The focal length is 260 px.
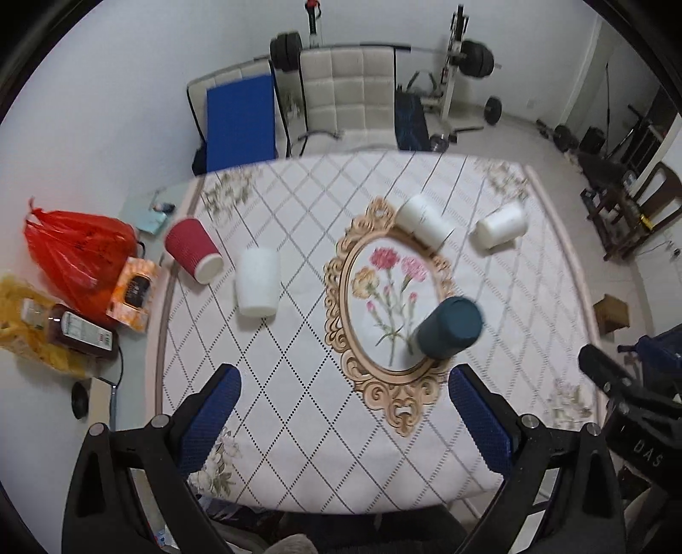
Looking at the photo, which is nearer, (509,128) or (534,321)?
(534,321)

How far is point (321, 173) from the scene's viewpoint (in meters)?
0.525

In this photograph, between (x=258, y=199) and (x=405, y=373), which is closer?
(x=405, y=373)

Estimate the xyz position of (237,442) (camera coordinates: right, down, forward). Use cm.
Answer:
(-16.1, 23.3, 32.8)

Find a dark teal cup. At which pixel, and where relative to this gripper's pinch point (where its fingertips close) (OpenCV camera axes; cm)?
(449, 329), offset (12.2, 1.0, 14.9)

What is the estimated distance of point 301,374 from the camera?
1.213ft

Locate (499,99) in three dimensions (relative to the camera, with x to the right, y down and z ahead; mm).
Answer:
(1486, -1808, 1652)

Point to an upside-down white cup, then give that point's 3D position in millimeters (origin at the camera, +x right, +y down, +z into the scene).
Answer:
[257,282], at (-123, -10, 363)

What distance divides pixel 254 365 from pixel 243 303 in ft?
0.328

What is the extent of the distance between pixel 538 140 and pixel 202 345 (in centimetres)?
301.9

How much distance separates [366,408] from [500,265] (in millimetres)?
344

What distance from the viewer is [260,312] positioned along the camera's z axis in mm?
374

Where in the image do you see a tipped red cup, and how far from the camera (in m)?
[194,250], 0.388 m

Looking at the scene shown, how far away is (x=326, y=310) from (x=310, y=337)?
48 mm

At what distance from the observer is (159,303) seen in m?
0.424

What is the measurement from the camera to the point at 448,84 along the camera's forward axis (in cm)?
141.7

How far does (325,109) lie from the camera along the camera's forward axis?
960mm

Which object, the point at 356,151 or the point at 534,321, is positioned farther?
the point at 356,151

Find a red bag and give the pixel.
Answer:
(77, 255)

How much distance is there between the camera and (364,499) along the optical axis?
0.943 ft

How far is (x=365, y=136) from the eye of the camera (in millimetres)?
1032
